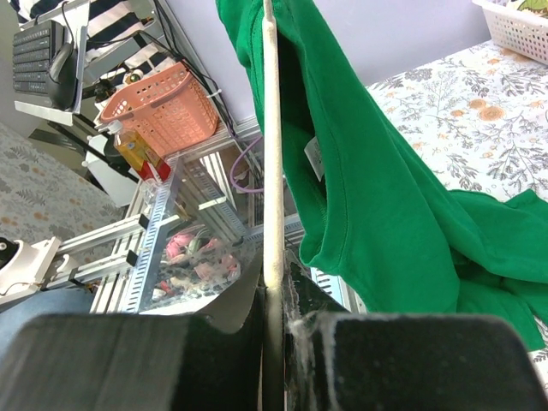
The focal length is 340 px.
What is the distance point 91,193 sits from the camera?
235.7 centimetres

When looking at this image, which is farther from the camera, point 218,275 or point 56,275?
point 56,275

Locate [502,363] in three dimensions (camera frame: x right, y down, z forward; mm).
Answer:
(21, 15, 31)

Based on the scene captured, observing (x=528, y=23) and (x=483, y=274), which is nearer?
(x=483, y=274)

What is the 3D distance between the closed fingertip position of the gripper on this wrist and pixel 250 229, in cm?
49.7

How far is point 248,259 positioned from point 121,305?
0.276 meters

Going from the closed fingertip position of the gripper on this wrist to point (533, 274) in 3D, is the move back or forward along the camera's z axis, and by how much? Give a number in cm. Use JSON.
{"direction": "forward", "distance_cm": 21.1}

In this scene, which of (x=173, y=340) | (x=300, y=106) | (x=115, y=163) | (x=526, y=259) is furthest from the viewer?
(x=115, y=163)

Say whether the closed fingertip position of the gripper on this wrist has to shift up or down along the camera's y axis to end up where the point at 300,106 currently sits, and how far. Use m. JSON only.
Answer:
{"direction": "up", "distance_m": 0.084}

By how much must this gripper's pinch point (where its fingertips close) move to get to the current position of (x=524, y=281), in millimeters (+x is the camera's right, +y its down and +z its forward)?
(277, 62, 221)

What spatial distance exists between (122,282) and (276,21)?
662 millimetres

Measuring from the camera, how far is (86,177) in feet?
7.851

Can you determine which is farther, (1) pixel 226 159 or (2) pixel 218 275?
(1) pixel 226 159

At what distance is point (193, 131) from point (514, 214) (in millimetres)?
763

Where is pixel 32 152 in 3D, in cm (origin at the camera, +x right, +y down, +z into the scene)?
(-151.7, -35.0, 205.1)

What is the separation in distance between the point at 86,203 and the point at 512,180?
8.024 feet

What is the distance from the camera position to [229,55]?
79.8 centimetres

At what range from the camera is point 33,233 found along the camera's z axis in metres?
1.849

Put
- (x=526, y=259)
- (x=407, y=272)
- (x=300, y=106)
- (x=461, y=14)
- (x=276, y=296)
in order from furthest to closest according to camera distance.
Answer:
(x=461, y=14)
(x=526, y=259)
(x=407, y=272)
(x=300, y=106)
(x=276, y=296)

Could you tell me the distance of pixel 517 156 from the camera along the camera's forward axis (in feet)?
1.687

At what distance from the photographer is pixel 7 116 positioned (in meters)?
2.002

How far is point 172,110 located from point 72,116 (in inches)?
13.57

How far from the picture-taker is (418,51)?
80.7cm

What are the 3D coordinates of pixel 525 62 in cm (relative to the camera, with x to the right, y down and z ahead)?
(48.4, -28.7, 64.5)

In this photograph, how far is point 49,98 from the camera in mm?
592

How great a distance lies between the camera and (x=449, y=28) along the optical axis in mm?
772

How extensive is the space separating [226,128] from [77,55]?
421 mm
